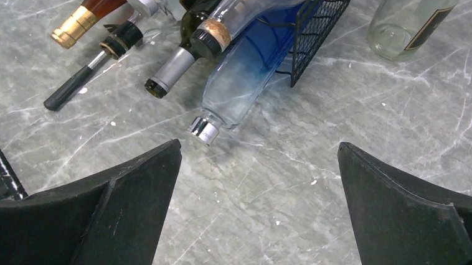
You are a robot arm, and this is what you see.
[request] Nudging the bottle at pixel 104,0 so it sits further from the image's vertical centre line means moving it which way, right or left?
[reply] left
[request] Which way should the camera pan to push the bottle at pixel 104,0 further from the centre of the view, left or right?
[reply] right
[request] Taking image rows numbered from the bottom, is the row of the black handle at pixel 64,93 minus the row of the bottle at pixel 104,0 positive or negative?
[reply] negative
[request] Suppose a hand presses on the camera-view left side of the black handle and shoves it sideways; will the black handle go away from the gripper or toward the gripper?
[reply] toward the gripper
